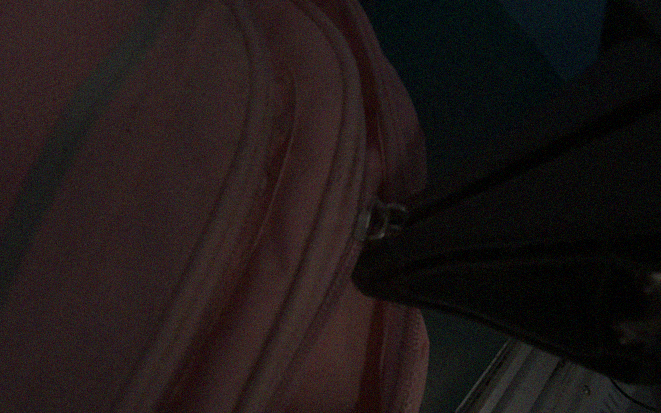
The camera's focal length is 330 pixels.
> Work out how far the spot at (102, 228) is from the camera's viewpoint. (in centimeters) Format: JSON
{"result_cm": 9.2}
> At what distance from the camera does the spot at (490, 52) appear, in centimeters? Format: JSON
{"result_cm": 47.6}
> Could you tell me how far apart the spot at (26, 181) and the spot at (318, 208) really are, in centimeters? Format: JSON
{"result_cm": 7.5}
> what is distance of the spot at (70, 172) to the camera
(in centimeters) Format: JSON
{"result_cm": 9.3}
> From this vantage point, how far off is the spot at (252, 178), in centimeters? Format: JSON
{"result_cm": 9.5}
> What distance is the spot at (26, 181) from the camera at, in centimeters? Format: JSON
{"result_cm": 9.4}
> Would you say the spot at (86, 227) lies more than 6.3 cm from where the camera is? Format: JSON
{"result": true}
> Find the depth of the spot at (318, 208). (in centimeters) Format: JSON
{"result_cm": 9.6}
